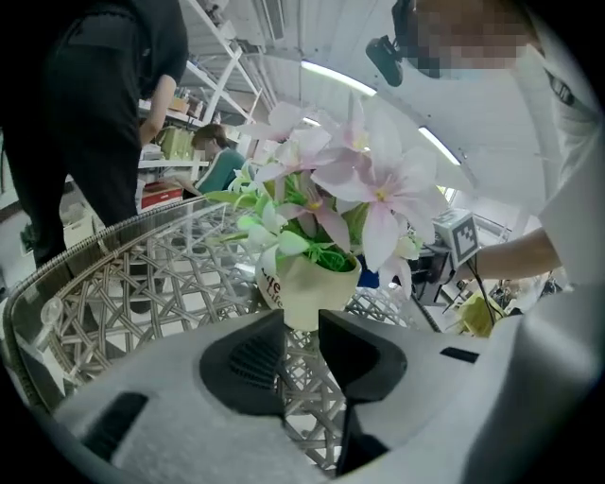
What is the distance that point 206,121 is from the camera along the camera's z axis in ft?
3.481

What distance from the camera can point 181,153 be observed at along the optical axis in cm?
100.9
